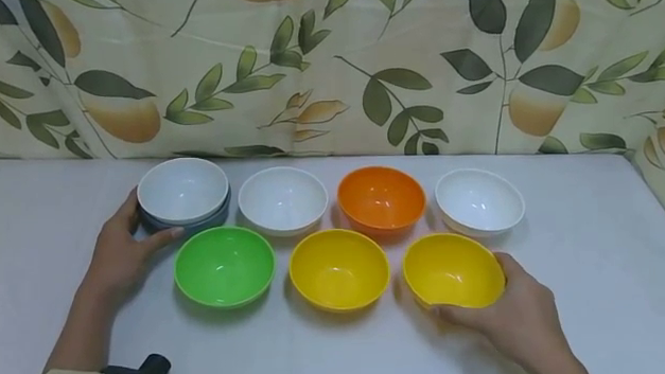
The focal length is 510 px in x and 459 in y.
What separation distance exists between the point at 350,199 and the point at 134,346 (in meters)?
0.32

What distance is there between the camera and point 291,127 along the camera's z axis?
68.8cm

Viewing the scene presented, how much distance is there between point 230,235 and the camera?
58.8cm

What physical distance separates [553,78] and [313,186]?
0.36m

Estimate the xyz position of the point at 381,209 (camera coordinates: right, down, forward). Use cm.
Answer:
(6.6, 3.5, 69.6)

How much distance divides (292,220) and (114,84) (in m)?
0.29

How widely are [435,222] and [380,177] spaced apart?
0.327 feet

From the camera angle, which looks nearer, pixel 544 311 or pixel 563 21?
pixel 544 311

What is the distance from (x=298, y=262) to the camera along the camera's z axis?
57.9 cm

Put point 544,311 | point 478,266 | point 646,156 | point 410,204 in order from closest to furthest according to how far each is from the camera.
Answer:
point 544,311 → point 478,266 → point 410,204 → point 646,156

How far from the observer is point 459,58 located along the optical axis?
0.64 m

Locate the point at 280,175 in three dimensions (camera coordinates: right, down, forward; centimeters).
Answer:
(-6.9, -1.6, 67.6)

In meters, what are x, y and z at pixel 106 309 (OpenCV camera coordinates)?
(-0.241, 0.146, 0.533)

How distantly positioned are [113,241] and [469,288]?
1.352ft

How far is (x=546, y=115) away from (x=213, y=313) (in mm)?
544

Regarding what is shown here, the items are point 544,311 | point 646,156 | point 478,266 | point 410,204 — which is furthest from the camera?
point 646,156

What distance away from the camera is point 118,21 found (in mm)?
526

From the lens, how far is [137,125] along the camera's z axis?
0.65 m

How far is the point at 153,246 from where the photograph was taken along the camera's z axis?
1.914 ft

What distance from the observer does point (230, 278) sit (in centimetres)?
58.3

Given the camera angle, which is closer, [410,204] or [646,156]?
[410,204]

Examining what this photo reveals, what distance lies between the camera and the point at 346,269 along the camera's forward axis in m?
0.59
